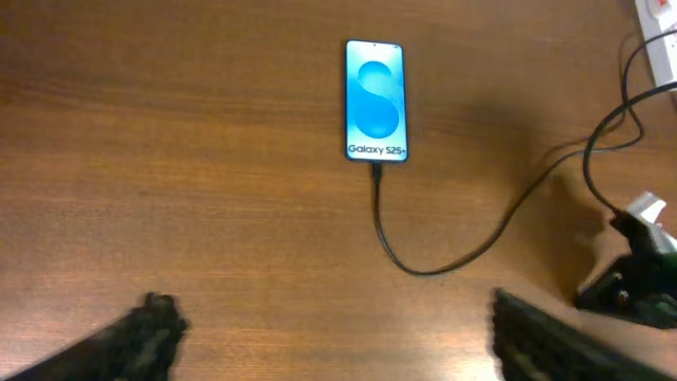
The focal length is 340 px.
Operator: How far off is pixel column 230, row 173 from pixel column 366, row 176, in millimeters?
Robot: 154 millimeters or so.
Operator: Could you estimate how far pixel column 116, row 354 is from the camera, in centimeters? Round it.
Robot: It's roughly 7 centimeters from the lens.
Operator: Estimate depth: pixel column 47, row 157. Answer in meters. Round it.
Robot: 0.35 meters or so.
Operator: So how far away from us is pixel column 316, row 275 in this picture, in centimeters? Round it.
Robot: Somewhere near 37 centimeters.
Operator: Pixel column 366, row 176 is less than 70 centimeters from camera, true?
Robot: Yes
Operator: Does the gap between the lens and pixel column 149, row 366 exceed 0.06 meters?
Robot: Yes
